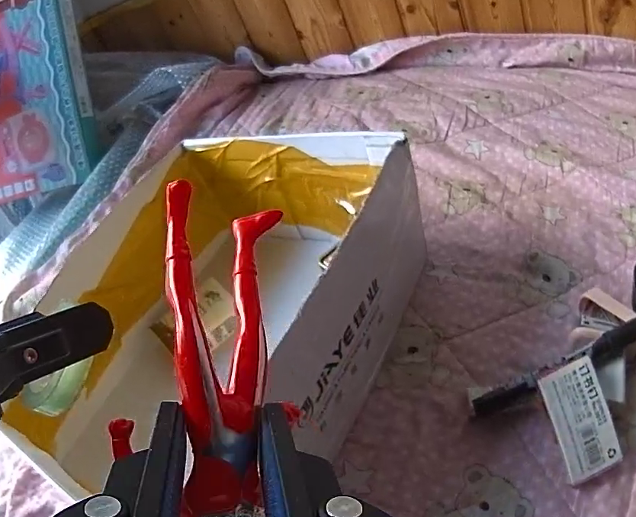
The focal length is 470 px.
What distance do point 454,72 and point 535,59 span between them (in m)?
0.121

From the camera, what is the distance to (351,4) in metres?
0.643

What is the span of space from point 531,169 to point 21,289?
0.617m

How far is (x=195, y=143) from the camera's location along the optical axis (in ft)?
1.380

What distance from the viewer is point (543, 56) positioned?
21.67 inches

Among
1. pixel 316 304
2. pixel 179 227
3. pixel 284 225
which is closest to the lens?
pixel 179 227

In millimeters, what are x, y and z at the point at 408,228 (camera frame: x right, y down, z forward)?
(67, -22, 341)

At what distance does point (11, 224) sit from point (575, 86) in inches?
38.14

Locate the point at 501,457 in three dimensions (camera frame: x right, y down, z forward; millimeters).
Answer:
(121, 119, 263)

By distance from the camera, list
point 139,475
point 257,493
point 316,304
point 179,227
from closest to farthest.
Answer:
point 139,475
point 257,493
point 179,227
point 316,304

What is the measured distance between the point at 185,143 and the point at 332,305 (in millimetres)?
257

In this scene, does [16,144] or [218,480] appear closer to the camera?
[218,480]

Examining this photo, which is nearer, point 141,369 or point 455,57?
point 141,369

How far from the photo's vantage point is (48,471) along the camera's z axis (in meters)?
0.193

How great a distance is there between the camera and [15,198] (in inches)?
28.50

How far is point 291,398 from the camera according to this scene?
22.7cm

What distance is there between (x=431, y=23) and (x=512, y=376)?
20.62 inches

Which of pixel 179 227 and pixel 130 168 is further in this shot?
pixel 130 168

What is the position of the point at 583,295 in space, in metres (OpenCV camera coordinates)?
(0.199, 0.022, 0.308)

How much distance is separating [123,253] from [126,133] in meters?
0.424

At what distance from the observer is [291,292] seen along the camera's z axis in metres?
0.417

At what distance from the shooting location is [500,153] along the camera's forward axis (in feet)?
1.549

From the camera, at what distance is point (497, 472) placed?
25.7 cm
